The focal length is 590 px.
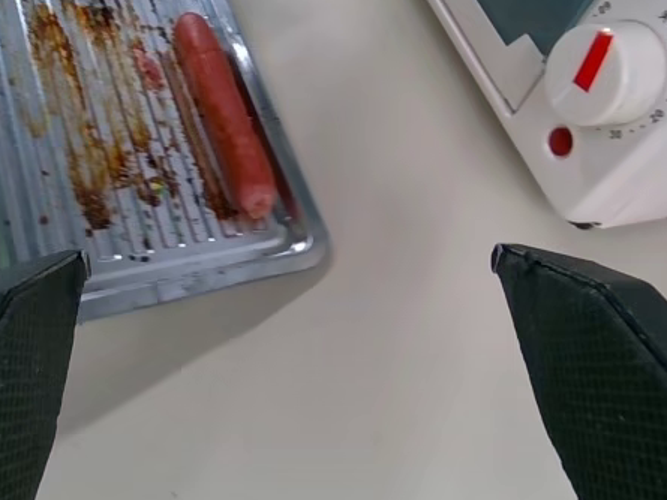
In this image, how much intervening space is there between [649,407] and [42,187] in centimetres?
19.7

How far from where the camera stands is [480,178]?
297 mm

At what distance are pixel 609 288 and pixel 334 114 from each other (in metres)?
0.233

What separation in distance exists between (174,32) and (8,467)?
0.237 meters

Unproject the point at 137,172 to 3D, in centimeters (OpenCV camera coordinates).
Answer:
(-7.7, -3.0, 22.6)

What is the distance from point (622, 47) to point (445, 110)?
117mm

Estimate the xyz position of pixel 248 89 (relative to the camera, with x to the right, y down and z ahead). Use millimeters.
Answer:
(-39, -74, 266)

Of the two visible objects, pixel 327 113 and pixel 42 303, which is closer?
pixel 42 303

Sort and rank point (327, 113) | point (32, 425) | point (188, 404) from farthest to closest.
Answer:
point (327, 113) > point (188, 404) > point (32, 425)

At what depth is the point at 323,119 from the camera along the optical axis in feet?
0.961

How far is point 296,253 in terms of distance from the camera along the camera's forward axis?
23.5 cm

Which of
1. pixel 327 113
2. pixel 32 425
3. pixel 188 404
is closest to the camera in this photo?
pixel 32 425

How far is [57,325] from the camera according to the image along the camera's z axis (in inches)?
3.30

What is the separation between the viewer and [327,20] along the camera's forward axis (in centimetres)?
33.5

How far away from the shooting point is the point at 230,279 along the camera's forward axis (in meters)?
0.219

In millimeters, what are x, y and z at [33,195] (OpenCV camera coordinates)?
(-106, -19, 199)

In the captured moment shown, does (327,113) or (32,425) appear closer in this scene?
(32,425)

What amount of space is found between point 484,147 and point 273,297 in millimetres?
145

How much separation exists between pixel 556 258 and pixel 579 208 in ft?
0.545

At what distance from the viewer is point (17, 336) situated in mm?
70

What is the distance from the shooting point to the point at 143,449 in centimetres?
18.4

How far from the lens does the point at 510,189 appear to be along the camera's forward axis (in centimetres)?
29.7

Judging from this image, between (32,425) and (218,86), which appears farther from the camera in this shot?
(218,86)
